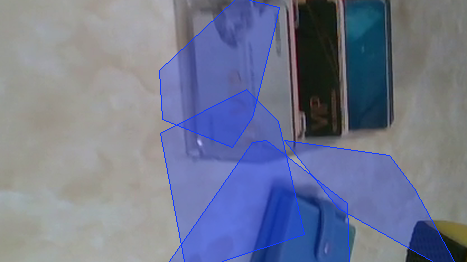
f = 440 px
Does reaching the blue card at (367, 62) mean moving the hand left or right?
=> I'd say right.
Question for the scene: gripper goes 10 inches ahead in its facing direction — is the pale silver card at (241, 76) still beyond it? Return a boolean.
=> false
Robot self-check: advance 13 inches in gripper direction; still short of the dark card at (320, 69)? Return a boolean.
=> false
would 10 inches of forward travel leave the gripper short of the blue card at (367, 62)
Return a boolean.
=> false
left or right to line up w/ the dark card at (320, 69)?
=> Looks like right.
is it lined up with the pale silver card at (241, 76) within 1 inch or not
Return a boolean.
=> false
